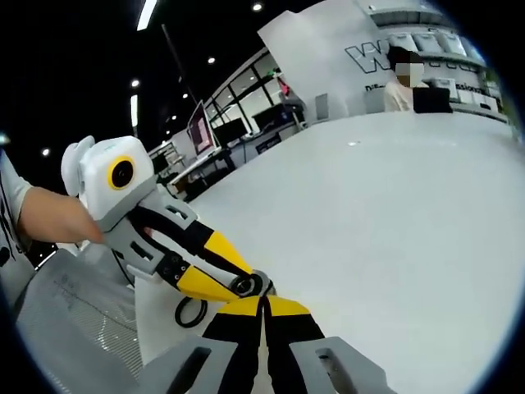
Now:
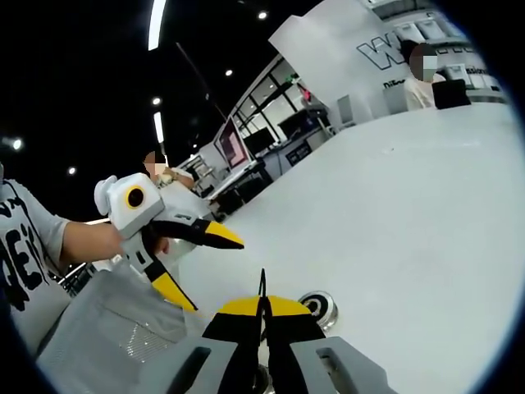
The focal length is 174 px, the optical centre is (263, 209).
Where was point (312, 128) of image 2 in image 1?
[285, 122]
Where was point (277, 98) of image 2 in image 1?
[256, 90]
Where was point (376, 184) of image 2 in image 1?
[335, 171]
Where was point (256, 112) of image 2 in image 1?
[233, 103]
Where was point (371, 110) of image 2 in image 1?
[347, 109]
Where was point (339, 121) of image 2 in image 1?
[314, 118]
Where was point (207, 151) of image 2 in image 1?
[179, 138]
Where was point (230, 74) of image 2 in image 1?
[212, 62]
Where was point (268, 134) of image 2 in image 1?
[242, 125]
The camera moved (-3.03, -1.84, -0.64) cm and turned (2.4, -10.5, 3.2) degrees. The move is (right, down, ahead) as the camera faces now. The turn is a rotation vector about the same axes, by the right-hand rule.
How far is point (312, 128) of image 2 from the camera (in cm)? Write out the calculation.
Same point in image 1: (285, 122)
Lens distortion: too large to triangulate
Depth by eye ~ 221.4 cm
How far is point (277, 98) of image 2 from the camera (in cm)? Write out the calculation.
Same point in image 1: (256, 90)
Lens distortion: too large to triangulate
Depth by eye ~ 329.0 cm
